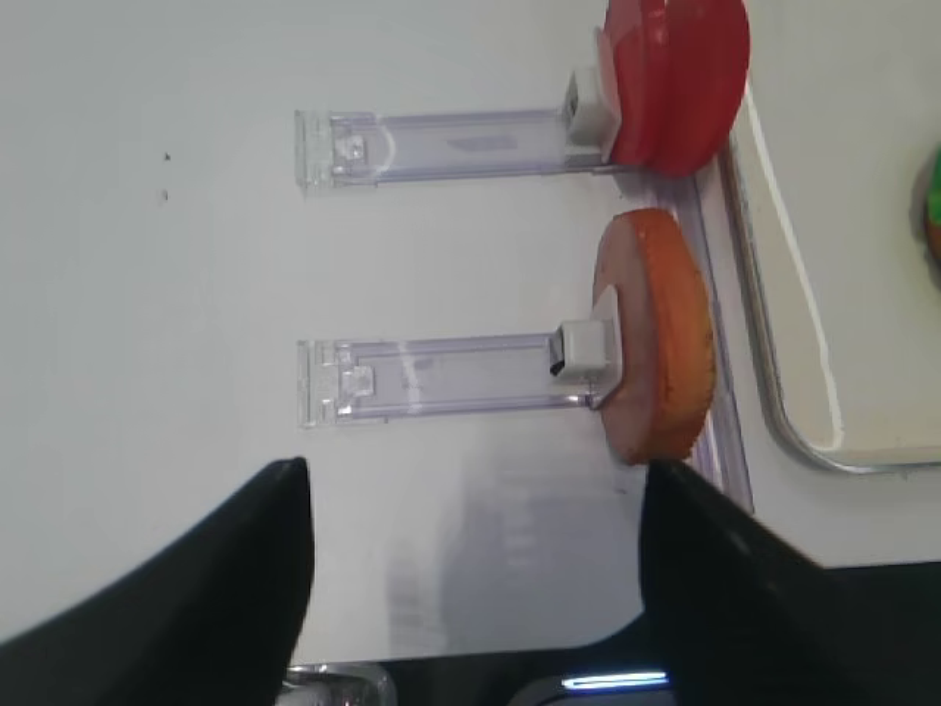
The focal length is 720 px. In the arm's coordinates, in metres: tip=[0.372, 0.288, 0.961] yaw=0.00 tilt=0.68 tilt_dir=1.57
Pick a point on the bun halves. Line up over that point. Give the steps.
Bun halves: pixel (660, 333)
Spot straight below the gripper: (475, 525)
Gap right in the picture ≈ 0.058 m
Gap up in the picture ≈ 0.053 m
Picture right, in the arm's axes = (cos(yaw), sin(yaw)) = (cos(0.00), sin(0.00)) = (1.000, 0.000)
Picture up, in the arm's axes = (-sin(yaw), cos(yaw)) = (0.000, 1.000)
Move = gap right · picture right + gap up · picture up = 0.058 · (1.000, 0.000) + 0.053 · (0.000, 1.000) = (0.058, 0.053) m
Target = tip + move = (0.372, 0.288) + (0.058, 0.053) = (0.430, 0.341) m
Length of the move = √(0.058² + 0.053²) = 0.079 m
Lined up before moving (within 0.02 m)? 0.079 ≥ 0.02, so no
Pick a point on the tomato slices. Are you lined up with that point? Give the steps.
Tomato slices: pixel (675, 81)
Spot straight below the gripper: (475, 525)
Gap right in the picture ≈ 0.080 m
Gap up in the picture ≈ 0.163 m
Picture right, in the arm's axes = (cos(yaw), sin(yaw)) = (cos(0.00), sin(0.00)) = (1.000, 0.000)
Picture up, in the arm's axes = (-sin(yaw), cos(yaw)) = (0.000, 1.000)
Move = gap right · picture right + gap up · picture up = 0.080 · (1.000, 0.000) + 0.163 · (0.000, 1.000) = (0.080, 0.163) m
Target = tip + move = (0.372, 0.288) + (0.080, 0.163) = (0.452, 0.451) m
Length of the move = √(0.080² + 0.163²) = 0.182 m
Lined up (within 0.02 m)? 0.182 ≥ 0.02, so no
